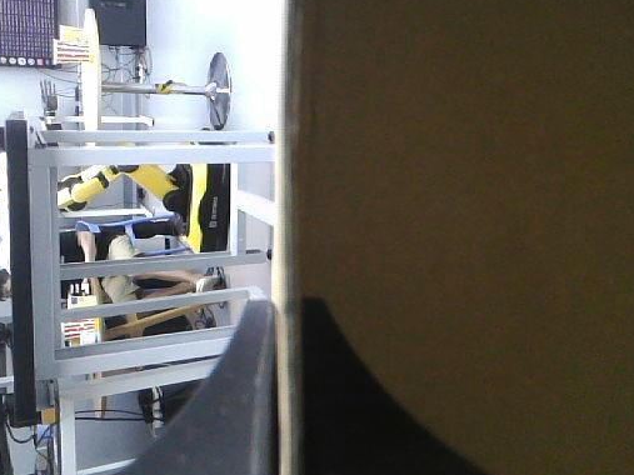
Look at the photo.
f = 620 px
### What distance is pixel (39, 4) from the camera at, in centimetres?
491 cm

### Need depth of pixel (113, 296) from the camera. (Unit: centimetres)
365 cm

### In this photo, does pixel (70, 206) lie less than 800 cm from the point the shot was taken from?
yes

### Checking: how far is pixel (156, 359) from my camera right now, in centimetres?
181 cm

### What's the range from the camera to pixel (33, 29), in centimetres?
494 cm

### What depth would a depth sensor at the camera report for pixel (263, 235), in centimetres?
302 cm

